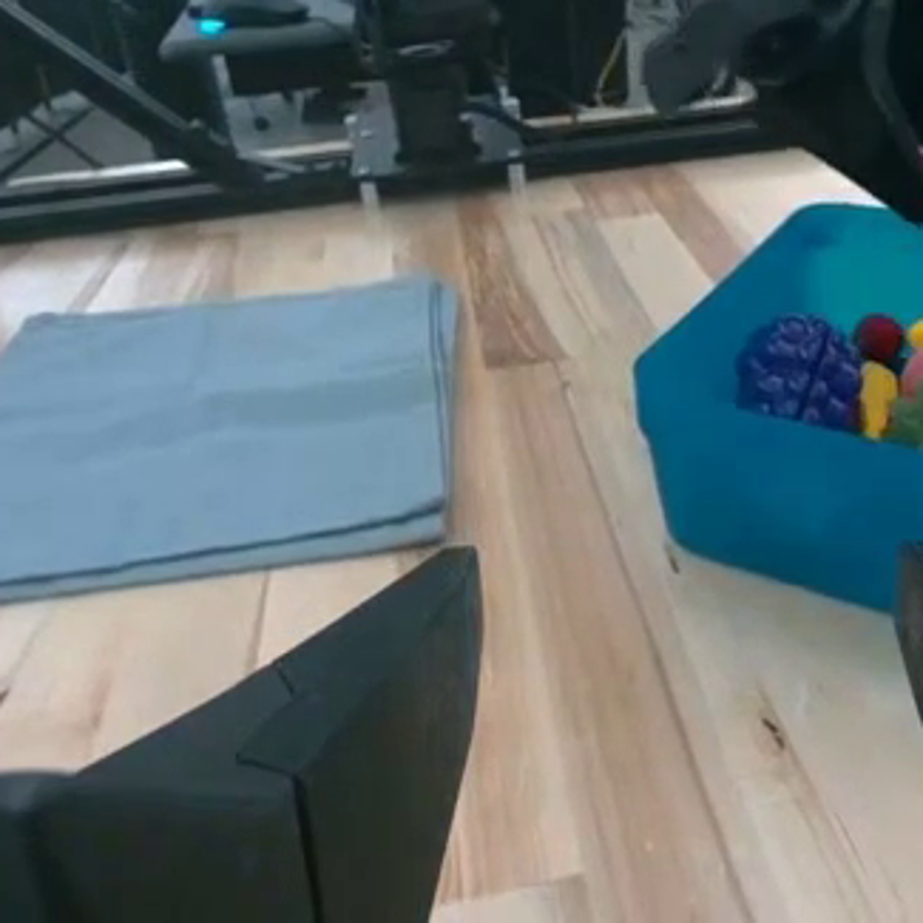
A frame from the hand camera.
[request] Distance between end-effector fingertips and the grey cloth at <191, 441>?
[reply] 0.341 m
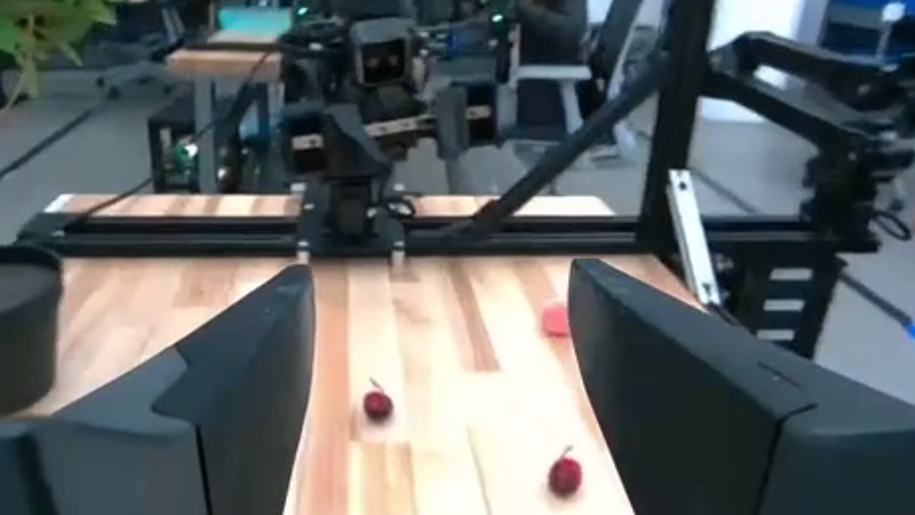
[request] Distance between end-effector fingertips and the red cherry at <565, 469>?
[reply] 0.395 m
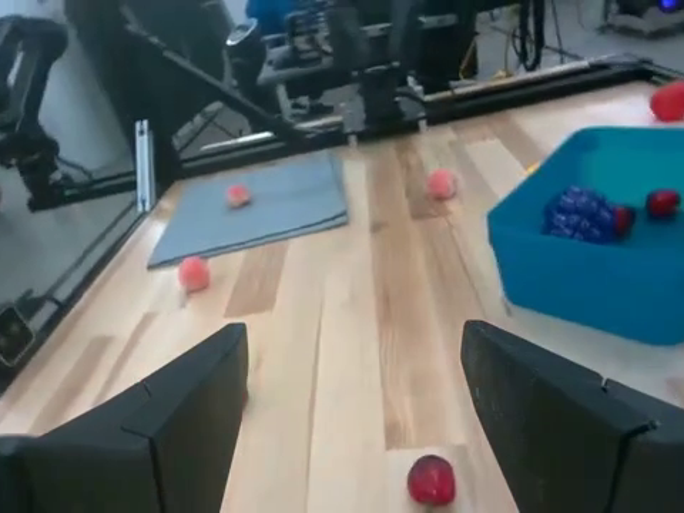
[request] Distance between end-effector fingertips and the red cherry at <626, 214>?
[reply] 0.340 m
